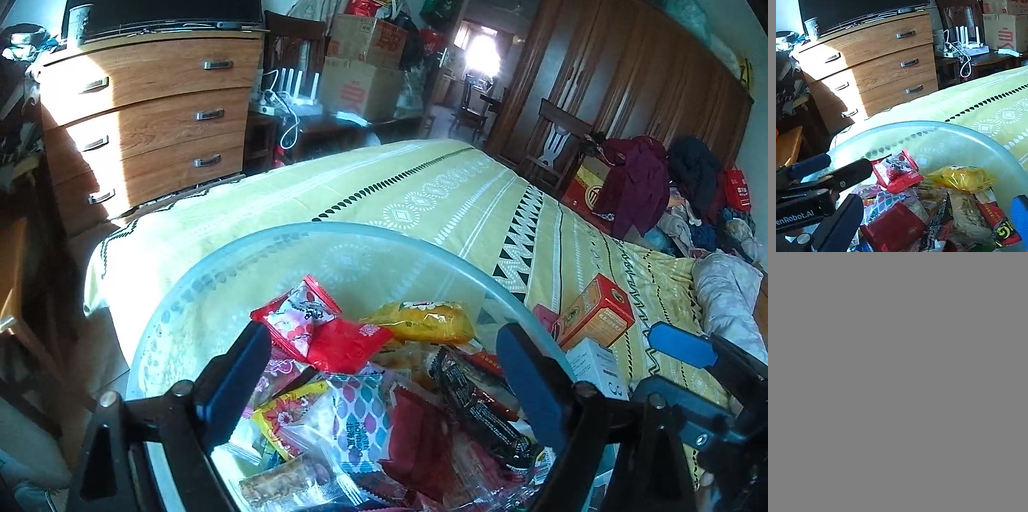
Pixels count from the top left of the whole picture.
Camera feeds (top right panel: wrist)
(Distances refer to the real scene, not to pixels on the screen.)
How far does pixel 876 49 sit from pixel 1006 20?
995 millimetres

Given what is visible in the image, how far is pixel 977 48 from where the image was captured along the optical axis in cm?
131.9

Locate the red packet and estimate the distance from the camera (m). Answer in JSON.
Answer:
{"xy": [897, 169], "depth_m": 0.343}

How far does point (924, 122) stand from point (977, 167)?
0.125 m

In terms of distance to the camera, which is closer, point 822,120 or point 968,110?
point 968,110

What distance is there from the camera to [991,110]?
0.549 m

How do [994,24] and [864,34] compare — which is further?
[994,24]

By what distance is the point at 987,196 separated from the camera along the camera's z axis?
0.252m

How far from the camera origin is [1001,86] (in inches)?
25.45

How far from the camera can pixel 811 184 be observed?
13.8 cm

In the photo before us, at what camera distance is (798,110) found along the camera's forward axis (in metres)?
1.021

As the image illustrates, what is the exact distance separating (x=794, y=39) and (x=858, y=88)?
56.0 cm

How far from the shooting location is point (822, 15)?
3.262 feet

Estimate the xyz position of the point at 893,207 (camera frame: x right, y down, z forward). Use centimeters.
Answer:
(-1.3, 10.3, 24.2)

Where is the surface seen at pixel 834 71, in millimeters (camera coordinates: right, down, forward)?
(-378, -300, 1022)

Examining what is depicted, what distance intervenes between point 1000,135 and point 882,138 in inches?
11.57

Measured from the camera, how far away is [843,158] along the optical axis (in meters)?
0.364

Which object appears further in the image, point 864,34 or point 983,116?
point 864,34
